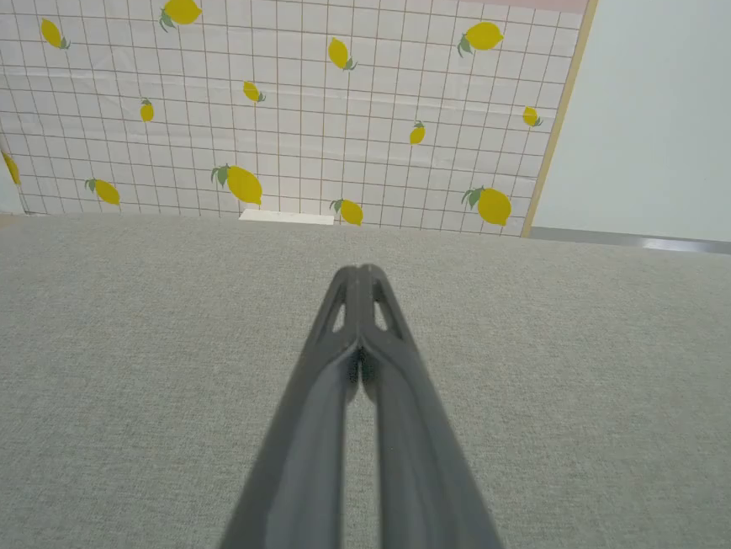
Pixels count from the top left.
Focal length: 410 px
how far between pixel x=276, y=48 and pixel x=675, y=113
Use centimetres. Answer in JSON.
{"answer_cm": 99.4}

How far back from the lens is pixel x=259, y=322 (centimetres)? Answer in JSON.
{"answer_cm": 31.1}

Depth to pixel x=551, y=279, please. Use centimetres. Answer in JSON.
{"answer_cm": 39.8}

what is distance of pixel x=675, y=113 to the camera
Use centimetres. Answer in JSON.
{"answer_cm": 103.4}

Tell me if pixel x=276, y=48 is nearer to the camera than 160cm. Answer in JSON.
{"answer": true}

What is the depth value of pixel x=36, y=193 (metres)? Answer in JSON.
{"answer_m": 0.970}

